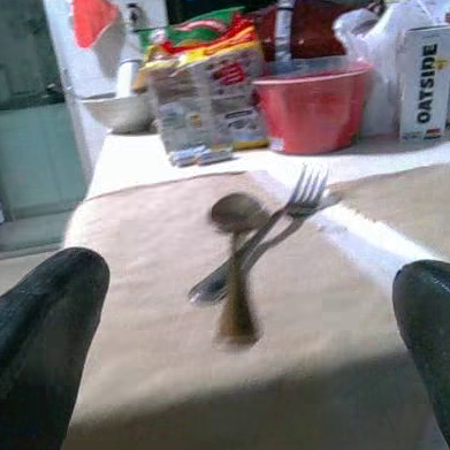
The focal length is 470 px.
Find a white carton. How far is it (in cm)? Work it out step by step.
Position in the image: (425, 59)
Edge pixels: (428, 27), (428, 138)
Apparent size = 138 - 27 = 111 px
Physical size: about 10.8 cm
Distance = focal length * physical size / apparent size = 470 * 10.8 / 111 = 45.7 cm
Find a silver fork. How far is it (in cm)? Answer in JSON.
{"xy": [305, 200], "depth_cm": 35.7}
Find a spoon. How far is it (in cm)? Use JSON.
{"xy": [238, 214], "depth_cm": 34.7}
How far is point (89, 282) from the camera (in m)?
0.09
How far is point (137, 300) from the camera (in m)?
0.25
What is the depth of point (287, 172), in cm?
45.0
